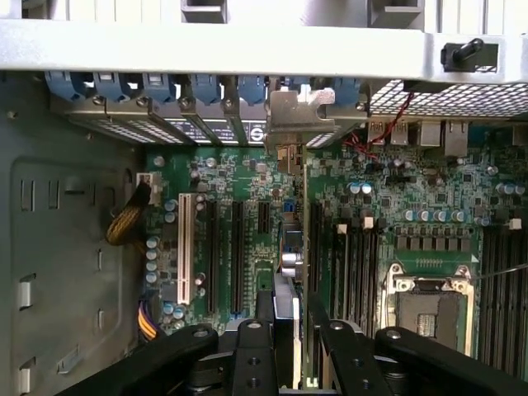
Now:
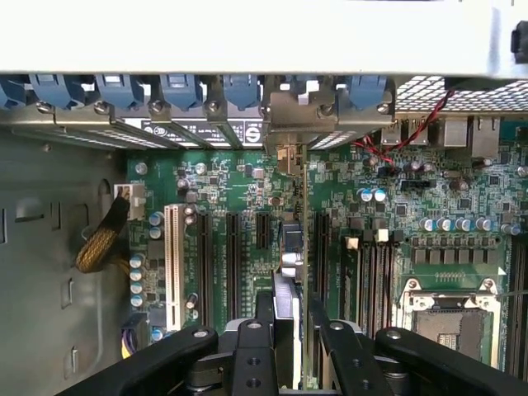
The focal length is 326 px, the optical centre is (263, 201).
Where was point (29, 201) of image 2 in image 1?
[74, 179]
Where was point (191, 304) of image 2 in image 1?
[199, 281]
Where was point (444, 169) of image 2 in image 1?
[423, 167]
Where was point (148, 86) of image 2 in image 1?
[179, 86]
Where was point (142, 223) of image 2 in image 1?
[158, 210]
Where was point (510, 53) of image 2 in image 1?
[440, 64]
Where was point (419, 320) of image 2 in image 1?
[401, 300]
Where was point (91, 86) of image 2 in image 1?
[136, 85]
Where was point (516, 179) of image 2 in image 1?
[486, 177]
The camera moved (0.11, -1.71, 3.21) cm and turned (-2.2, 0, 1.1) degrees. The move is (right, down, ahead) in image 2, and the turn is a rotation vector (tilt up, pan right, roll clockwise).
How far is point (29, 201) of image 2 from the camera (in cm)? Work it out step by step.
In image 1: (74, 179)
Lens distortion: small
With the camera's turn undone = (74, 179) rotated by (2.2, 0, -1.1) degrees = (73, 170)
Disparity in x = 73 - 29 = 44 px
Pixels from centre = 73 - 263 = -190 px
Depth = (focal length * move right - pixels from centre * move ahead) / disparity = (326 * 0.11 - (-190) * 3.21) / 44 = (35.86 - (-609.9)) / 44 = 645.76 / 44 = 14.7 cm
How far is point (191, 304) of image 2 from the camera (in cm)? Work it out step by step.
In image 1: (199, 281)
Lens distortion: small
With the camera's turn undone = (199, 281) rotated by (2.2, 0, -1.1) degrees = (201, 269)
Disparity in y = 269 - 304 = -35 px
Pixels from centre = 269 - 201 = 68 px
Depth = (focal length * move down - pixels from centre * move ahead) / disparity = (326 * (-1.71) - 68 * 3.21) / (-35) = (-557.46 - 218.28) / (-35) = -775.74 / (-35) = 22.2 cm
